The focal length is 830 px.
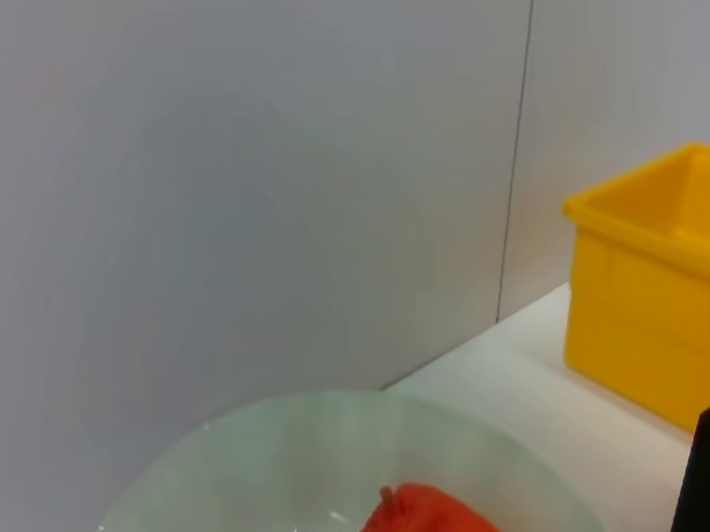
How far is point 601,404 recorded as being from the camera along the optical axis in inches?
20.28

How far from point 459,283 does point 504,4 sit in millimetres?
176

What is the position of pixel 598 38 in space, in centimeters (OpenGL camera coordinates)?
(15.9, 14.9, -55.9)

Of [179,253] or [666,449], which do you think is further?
[666,449]

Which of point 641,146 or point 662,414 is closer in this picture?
point 662,414

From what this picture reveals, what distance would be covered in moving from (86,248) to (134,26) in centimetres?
9.4

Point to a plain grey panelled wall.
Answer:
[205, 187]

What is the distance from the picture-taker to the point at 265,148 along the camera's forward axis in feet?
1.299

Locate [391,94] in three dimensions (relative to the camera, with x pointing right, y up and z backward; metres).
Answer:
(0.019, 0.091, -0.441)

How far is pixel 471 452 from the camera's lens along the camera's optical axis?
0.407m

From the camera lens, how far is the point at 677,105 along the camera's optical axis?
67.2 cm

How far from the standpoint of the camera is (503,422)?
49.8cm

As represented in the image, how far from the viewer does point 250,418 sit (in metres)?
0.433

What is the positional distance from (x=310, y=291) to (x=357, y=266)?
35 mm

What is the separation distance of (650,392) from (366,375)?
0.553ft

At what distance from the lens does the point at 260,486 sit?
1.391 ft

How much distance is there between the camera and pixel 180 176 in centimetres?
37.0

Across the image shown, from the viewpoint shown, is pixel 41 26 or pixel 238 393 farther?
pixel 238 393
